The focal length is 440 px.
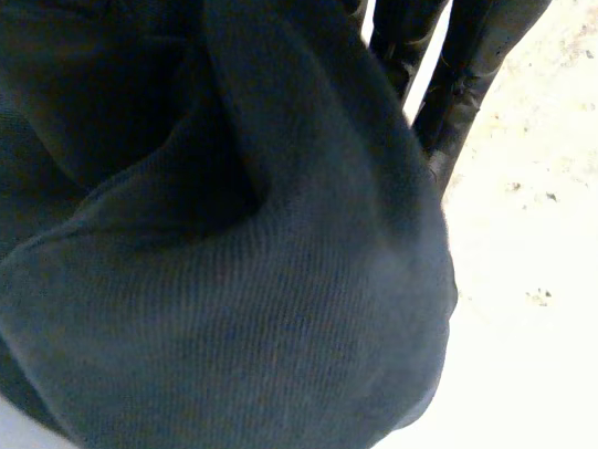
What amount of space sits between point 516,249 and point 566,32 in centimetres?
27.3

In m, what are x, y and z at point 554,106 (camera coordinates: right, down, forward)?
(0.313, -0.145, 0.546)

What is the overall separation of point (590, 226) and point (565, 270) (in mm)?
59

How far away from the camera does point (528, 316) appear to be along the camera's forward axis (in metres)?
0.548

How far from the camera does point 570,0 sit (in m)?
0.542

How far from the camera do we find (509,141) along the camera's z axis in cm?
56.7

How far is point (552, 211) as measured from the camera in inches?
21.33

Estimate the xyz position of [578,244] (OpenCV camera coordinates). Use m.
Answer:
(0.328, 0.024, 0.528)

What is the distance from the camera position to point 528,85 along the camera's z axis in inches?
22.01

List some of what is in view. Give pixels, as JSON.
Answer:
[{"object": "cloth", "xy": [234, 285]}]

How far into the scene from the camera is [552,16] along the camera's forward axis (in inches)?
21.67

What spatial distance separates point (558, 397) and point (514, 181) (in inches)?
10.25

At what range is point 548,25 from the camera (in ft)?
1.811

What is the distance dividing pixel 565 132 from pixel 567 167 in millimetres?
43

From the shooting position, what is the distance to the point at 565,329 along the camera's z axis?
530mm
